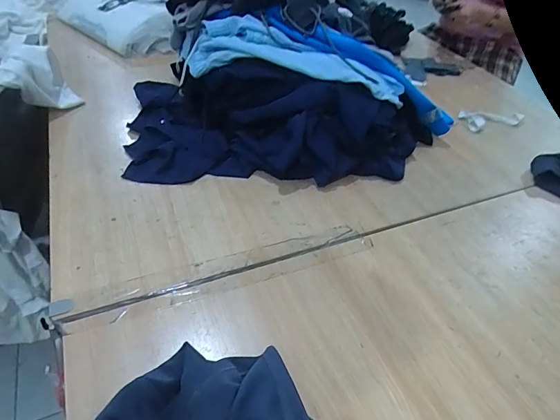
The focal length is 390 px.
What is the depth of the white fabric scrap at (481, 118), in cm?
93.0
